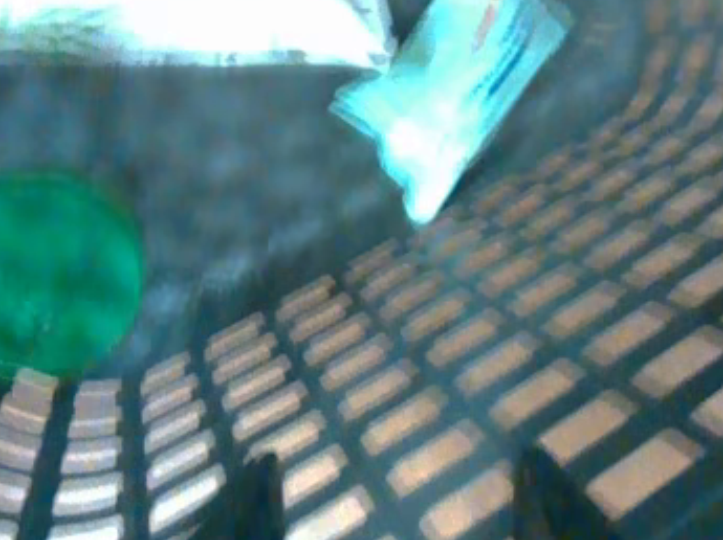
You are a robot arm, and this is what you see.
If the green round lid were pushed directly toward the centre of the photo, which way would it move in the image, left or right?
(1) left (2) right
(2) right
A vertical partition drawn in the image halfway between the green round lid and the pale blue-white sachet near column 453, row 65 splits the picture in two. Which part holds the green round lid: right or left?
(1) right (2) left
(2) left
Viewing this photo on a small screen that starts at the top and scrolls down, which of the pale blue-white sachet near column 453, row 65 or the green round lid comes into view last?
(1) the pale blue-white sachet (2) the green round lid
(2) the green round lid
